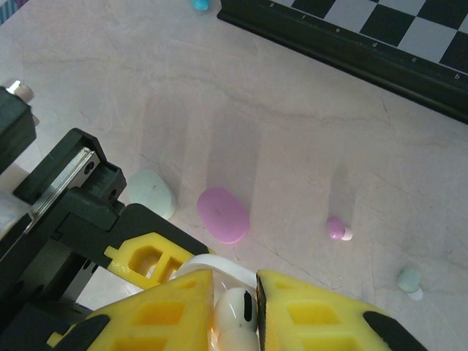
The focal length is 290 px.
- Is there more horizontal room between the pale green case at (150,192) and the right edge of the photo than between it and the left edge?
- Yes
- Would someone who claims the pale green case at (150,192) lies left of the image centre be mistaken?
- No
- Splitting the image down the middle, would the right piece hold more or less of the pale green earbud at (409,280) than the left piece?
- More
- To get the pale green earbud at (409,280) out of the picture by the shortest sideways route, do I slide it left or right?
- Right
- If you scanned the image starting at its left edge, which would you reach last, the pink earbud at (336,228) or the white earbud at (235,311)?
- The pink earbud
